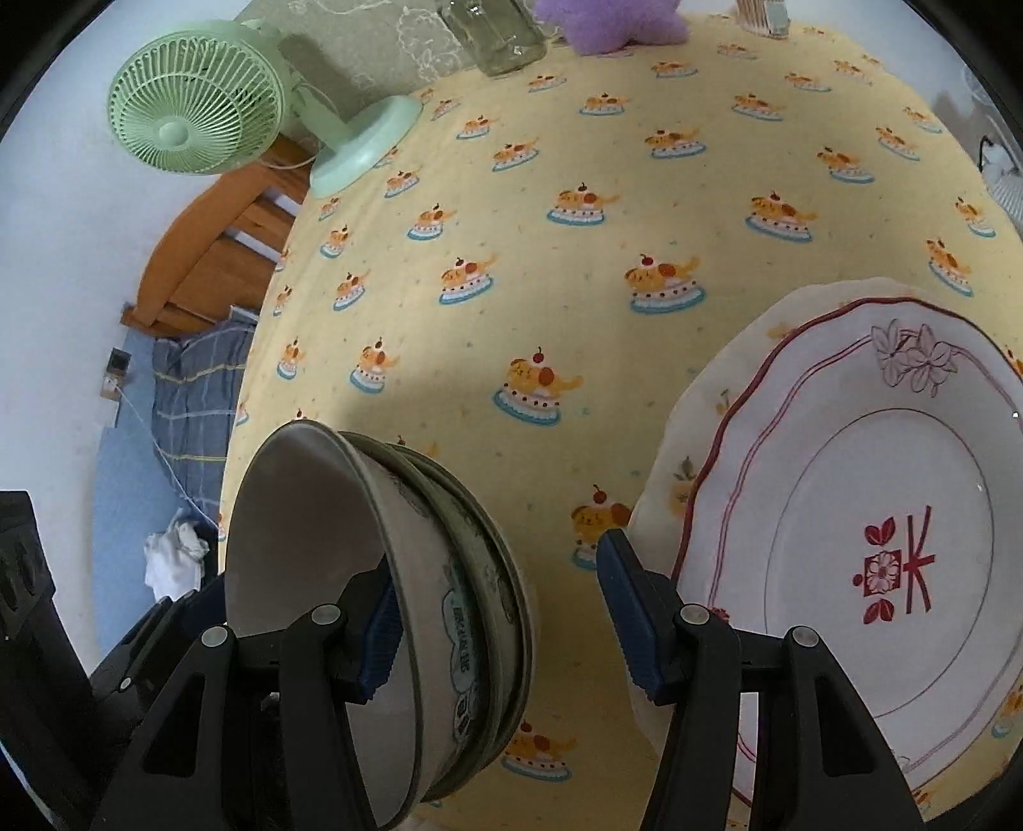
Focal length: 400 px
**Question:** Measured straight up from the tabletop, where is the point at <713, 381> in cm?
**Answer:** 4.0

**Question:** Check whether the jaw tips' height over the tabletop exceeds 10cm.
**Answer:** No.

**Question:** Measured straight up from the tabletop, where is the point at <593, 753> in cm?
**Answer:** 0.0

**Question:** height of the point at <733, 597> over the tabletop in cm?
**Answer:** 4.4

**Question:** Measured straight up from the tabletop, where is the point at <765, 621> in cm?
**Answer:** 2.9

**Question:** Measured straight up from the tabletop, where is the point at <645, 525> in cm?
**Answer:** 4.1

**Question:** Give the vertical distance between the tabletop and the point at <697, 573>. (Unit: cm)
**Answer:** 5.0

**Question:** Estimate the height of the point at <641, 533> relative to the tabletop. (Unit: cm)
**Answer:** 4.1

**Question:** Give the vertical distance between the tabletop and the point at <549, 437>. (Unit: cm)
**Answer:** 0.0

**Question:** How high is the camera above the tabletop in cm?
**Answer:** 16.4

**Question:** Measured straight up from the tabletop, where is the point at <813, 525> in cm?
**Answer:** 2.7

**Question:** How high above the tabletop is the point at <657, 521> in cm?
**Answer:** 4.2

